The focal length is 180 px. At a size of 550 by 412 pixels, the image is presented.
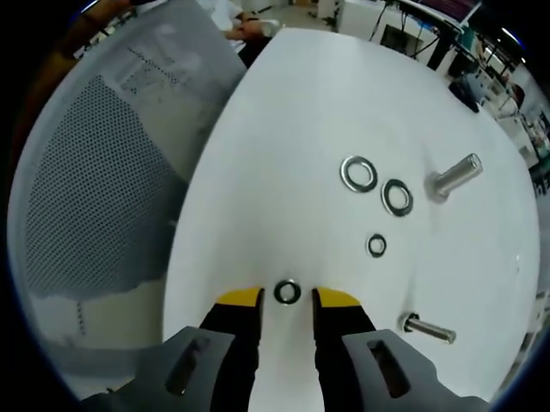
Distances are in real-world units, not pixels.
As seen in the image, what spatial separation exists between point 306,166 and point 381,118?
0.114 metres

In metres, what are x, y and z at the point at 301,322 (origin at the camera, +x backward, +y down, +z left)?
(-0.115, 0.082, -0.015)

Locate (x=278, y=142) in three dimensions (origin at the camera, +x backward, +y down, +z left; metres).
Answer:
(-0.157, -0.061, 0.002)

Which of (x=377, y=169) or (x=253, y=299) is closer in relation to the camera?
(x=253, y=299)

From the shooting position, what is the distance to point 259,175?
0.487ft

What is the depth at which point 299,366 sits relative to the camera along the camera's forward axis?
10.4 cm

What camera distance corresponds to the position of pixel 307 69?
0.194 metres

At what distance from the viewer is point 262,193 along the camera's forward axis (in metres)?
0.144

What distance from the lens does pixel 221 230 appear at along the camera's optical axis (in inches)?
5.38

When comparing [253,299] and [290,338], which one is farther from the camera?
[290,338]

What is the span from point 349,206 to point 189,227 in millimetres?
132

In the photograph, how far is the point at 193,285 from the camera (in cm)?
12.5

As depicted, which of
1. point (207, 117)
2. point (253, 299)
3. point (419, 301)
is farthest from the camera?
point (207, 117)

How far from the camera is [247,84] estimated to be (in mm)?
187

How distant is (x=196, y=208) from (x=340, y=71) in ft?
0.834

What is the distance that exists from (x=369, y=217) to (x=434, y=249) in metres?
0.080

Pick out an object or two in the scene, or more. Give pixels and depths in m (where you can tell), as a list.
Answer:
- small washer (288, 293): 0.122 m
- large bolt (455, 178)
- small bolt (427, 328)

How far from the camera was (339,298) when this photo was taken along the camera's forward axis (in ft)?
0.280
